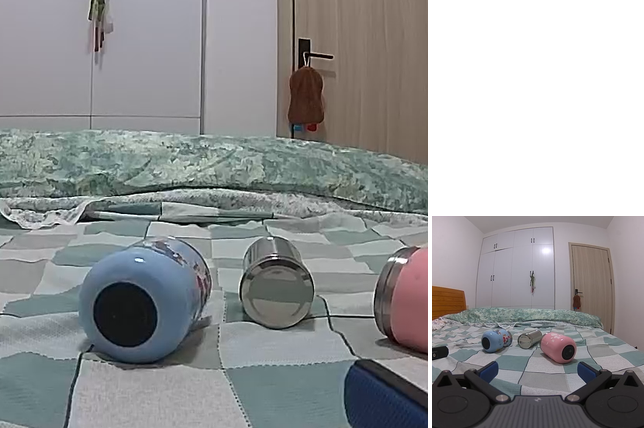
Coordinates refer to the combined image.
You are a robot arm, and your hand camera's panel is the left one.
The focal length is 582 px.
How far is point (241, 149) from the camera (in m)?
1.138
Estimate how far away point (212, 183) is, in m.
1.071
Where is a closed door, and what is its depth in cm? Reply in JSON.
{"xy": [378, 0], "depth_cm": 220.5}
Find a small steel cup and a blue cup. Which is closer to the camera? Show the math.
Small steel cup: pixel (275, 292), depth ≈ 48.1 cm
Blue cup: pixel (142, 302), depth ≈ 38.7 cm
Compare the depths: 38.7 < 48.1
Closer: blue cup
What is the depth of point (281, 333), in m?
0.456
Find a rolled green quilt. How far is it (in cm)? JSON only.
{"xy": [72, 170], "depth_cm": 110.4}
